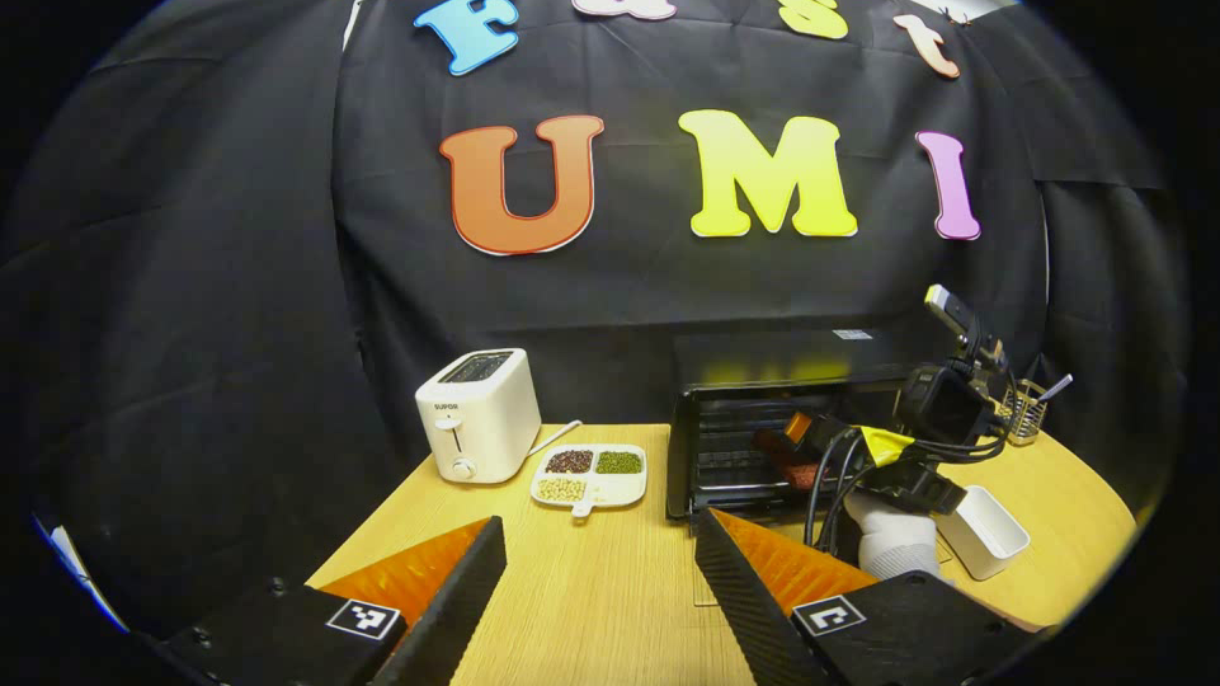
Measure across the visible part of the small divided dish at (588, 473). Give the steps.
Actual size: about 14.6 cm
Edge pixels: (532, 481), (645, 479)
Apparent size = sqrt((645 - 532)^2 + (481 - 479)^2) = 113 px
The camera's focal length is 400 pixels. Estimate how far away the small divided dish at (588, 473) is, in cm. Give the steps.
Distance from the camera = focal length * actual size / apparent size = 400 * 14.6 / 113 = 51.7 cm
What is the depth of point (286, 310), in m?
0.518
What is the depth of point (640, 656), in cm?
24.1
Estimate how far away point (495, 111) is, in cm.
60.8
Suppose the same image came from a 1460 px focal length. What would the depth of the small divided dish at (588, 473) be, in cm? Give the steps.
Distance from the camera = focal length * actual size / apparent size = 1460 * 14.6 / 113 = 188.6 cm
